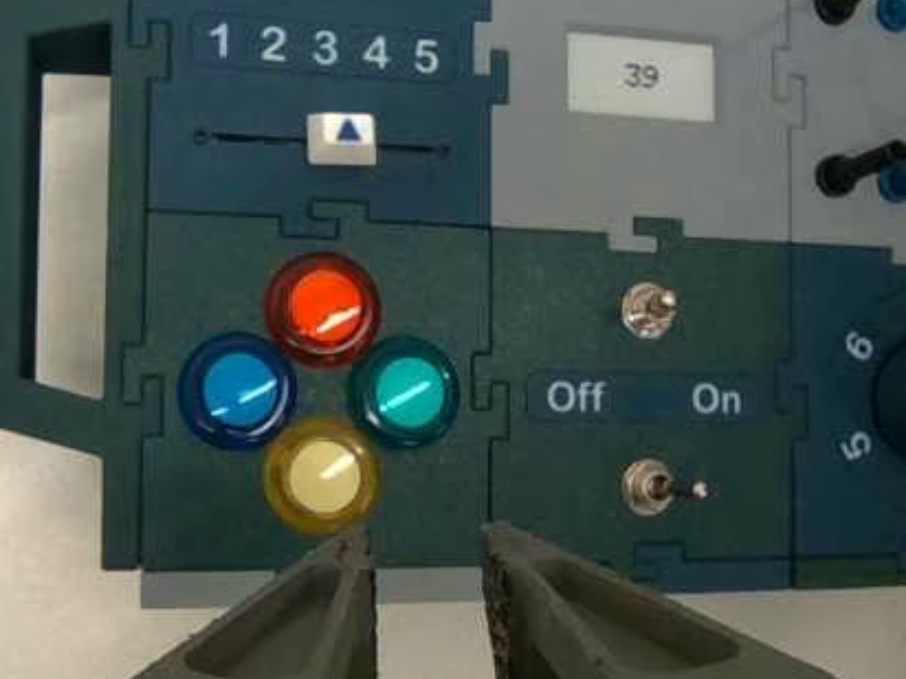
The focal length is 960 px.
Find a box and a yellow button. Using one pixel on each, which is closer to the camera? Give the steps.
Box: pixel (636, 1), depth ≈ 29.6 cm
Yellow button: pixel (317, 482), depth ≈ 26.4 cm
Depths: 26.4 < 29.6
Answer: yellow button
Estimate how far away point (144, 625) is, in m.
0.344
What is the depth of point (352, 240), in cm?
27.7
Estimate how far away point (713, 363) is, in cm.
29.8
